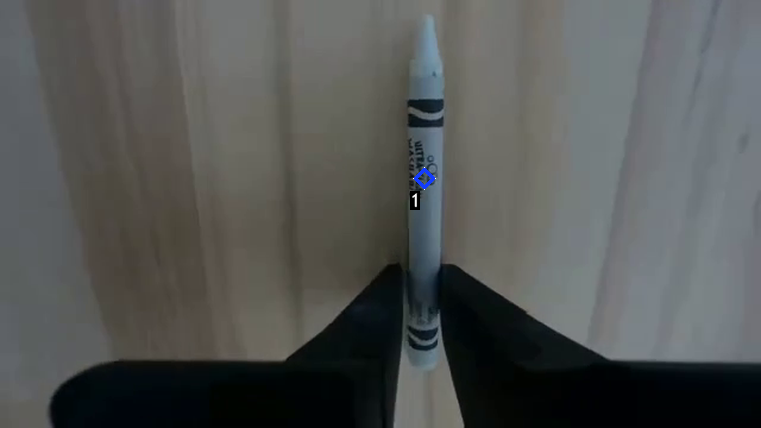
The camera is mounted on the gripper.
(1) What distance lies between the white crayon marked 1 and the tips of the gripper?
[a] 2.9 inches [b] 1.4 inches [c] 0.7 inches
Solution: [b]
